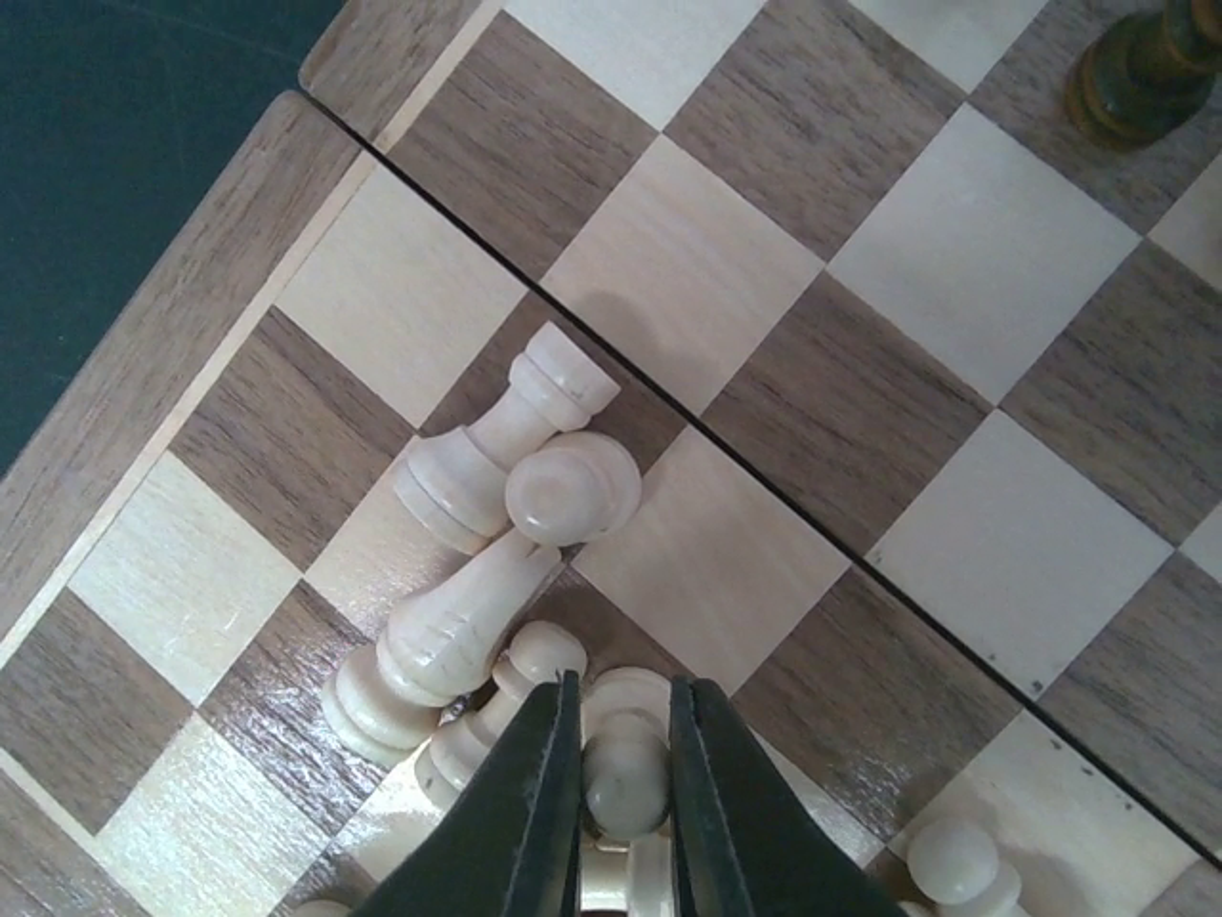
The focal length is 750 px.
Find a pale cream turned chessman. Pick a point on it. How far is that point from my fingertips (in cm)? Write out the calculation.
Where the fingertips would meet: pixel (625, 721), depth ≈ 9.6 cm
Pale cream turned chessman: pixel (451, 476), depth ≈ 9.8 cm
Ahead = object depth − fingertip depth = 9.8 − 9.6 = 0.2 cm
Right of the fingertips ≈ -2.3 cm
Down from the fingertips ≈ -3.1 cm
Straight-line distance = √(ahead² + right² + down²) = √(0.2² + (-2.3)² + (-3.1)²) = 3.9 cm
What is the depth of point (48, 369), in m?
0.15
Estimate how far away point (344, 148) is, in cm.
11.3
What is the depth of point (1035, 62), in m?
0.10
